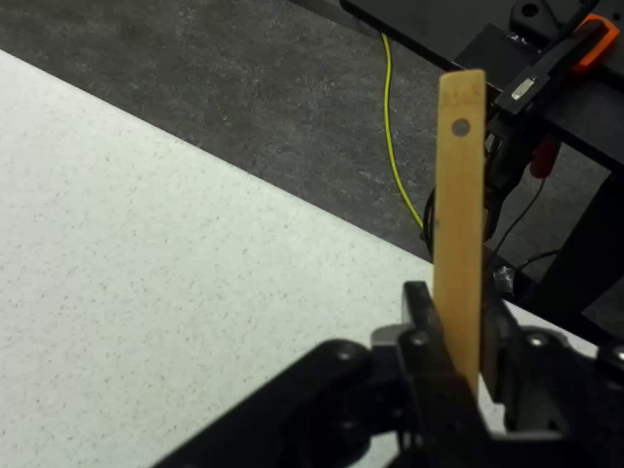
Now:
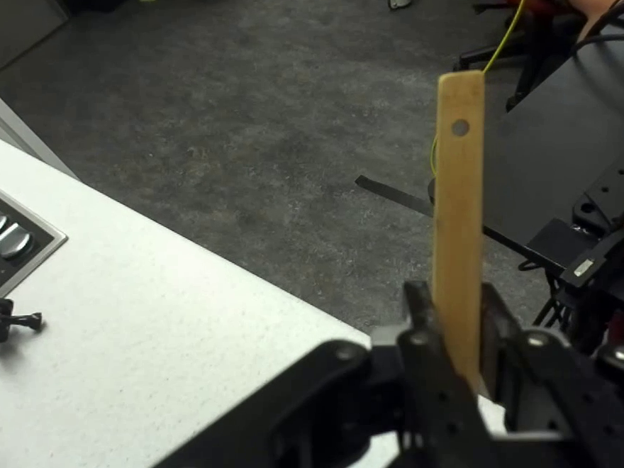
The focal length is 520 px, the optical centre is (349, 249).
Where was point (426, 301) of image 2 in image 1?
on the gripper
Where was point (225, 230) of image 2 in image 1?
[106, 46]
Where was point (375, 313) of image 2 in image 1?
[287, 138]
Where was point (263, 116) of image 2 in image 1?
out of view
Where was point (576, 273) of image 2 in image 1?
[514, 96]
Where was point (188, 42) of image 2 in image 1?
out of view
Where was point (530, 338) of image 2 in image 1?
on the gripper
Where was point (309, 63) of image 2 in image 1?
out of view
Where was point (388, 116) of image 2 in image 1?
out of view
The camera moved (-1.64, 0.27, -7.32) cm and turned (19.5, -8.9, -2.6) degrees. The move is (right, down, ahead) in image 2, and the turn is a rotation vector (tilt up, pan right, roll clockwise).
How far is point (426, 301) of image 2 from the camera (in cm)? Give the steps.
Match in image 1: it moves with the camera, so can't triangulate
Depth ≈ 15.0 cm
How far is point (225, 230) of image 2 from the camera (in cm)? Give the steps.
Match in image 1: (106, 46)
Lens distortion: small
Without the rotation = (106, 46) rotated by (-19.5, 8.9, 2.6) degrees = (216, 231)
Parallax in x = 216 - 225 = -9 px, too small to triangulate
Depth ≈ 202.1 cm
